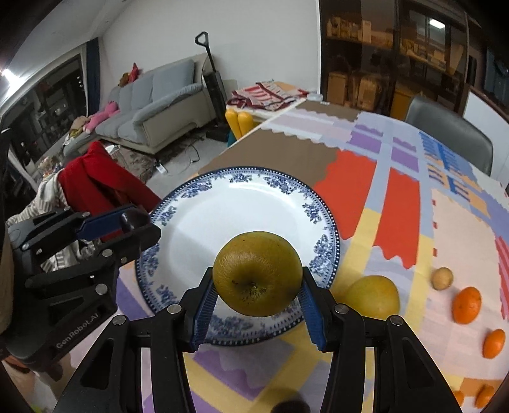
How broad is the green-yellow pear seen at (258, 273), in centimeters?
approx. 4.6 cm

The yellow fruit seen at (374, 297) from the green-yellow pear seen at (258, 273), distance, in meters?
approx. 0.089 m

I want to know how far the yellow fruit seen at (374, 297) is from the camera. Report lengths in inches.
approx. 4.4 in

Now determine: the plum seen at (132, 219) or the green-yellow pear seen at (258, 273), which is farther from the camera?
the plum

